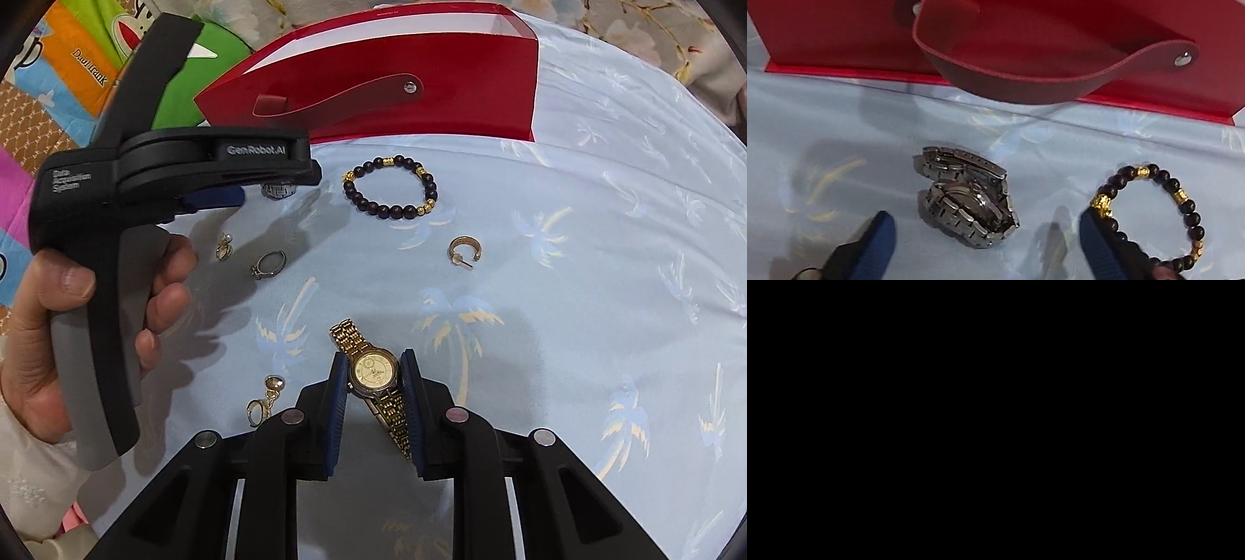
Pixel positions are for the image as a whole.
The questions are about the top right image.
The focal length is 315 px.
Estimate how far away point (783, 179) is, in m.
0.123
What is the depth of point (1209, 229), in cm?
14.0
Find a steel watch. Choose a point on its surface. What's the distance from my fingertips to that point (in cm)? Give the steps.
Where the fingertips would meet: pixel (985, 210), depth ~ 13.1 cm
Steel watch: pixel (967, 197), depth ~ 11.9 cm
Forward = object depth - fingertip depth = 11.9 - 13.1 = -1.2 cm
Right of the fingertips ~ -0.7 cm
Down from the fingertips ~ -0.8 cm
Distance = sqrt(forward**2 + right**2 + down**2) = sqrt((-1.2)**2 + (-0.7)**2 + (-0.8)**2) = 1.6 cm
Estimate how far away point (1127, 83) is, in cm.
16.0
